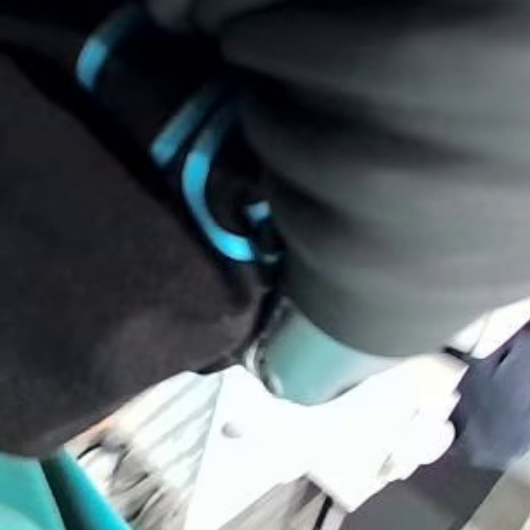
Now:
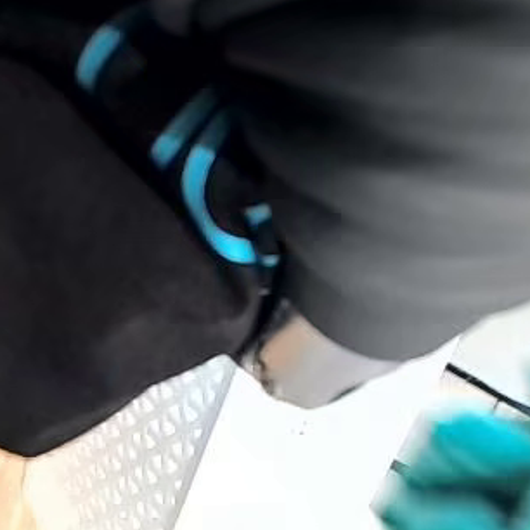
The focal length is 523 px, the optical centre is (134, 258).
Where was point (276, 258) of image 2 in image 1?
on the gripper
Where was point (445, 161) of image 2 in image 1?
on the gripper
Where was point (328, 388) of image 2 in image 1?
on the gripper
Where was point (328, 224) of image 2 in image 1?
on the gripper
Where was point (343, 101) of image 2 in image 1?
on the gripper
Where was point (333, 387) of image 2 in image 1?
on the gripper
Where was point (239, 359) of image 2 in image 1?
on the gripper
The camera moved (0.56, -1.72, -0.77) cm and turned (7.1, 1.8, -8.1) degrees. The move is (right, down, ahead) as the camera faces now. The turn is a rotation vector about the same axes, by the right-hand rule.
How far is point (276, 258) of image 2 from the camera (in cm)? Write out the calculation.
Same point in image 1: it moves with the camera, so can't triangulate
Depth by eye ≈ 8.1 cm
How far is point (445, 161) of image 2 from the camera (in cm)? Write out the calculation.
Same point in image 1: it moves with the camera, so can't triangulate
Depth by eye ≈ 5.3 cm
